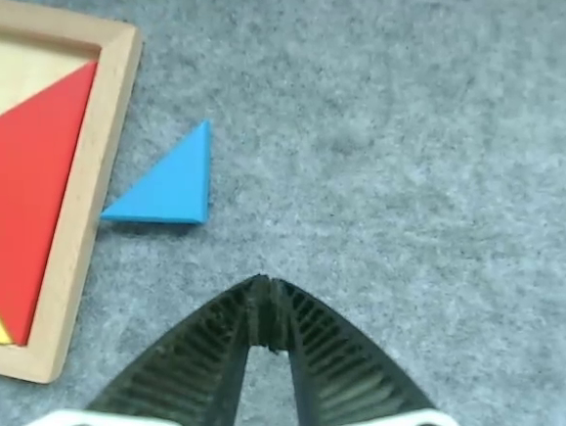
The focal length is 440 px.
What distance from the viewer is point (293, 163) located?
6.05 inches

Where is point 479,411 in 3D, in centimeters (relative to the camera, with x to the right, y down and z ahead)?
(6.5, 6.6, 14.6)

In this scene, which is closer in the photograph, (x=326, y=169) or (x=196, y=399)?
(x=196, y=399)

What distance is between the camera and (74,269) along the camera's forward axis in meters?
0.146

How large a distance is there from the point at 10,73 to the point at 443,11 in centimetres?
15.4

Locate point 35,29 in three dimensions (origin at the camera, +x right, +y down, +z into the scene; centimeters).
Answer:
(-8.3, -6.2, 15.1)

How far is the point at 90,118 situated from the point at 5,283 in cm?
5.9

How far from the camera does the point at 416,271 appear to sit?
0.150 m

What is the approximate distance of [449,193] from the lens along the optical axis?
0.151 metres

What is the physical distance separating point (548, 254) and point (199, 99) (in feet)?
0.434

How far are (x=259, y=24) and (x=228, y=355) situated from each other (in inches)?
4.58

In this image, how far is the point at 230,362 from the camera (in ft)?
0.309

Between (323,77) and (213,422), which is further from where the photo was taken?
(323,77)

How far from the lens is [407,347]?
0.486 ft

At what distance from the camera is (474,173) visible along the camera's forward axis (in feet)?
0.497

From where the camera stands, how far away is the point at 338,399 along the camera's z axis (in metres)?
0.083

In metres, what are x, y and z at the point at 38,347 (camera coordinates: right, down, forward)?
(-0.078, 0.043, 0.144)

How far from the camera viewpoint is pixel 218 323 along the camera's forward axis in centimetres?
10.5

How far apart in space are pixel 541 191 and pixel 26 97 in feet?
0.595

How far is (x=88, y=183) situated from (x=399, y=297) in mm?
110
